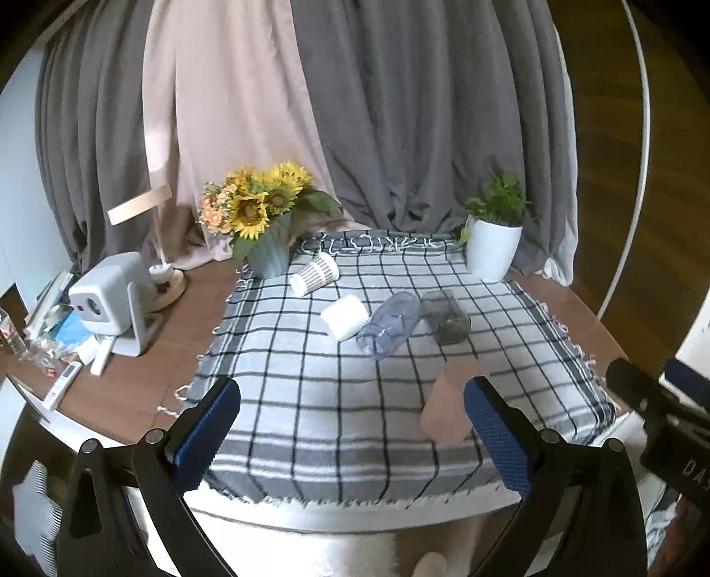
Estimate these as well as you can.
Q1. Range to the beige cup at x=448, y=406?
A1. around 27.0 centimeters

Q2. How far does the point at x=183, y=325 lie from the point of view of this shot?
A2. around 52.2 centimeters

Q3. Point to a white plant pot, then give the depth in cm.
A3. x=491, y=253, 57.0 centimeters

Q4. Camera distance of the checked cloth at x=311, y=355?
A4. around 44.5 centimeters

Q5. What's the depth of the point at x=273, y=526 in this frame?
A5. around 32.5 centimeters

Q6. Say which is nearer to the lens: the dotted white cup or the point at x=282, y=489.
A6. the point at x=282, y=489

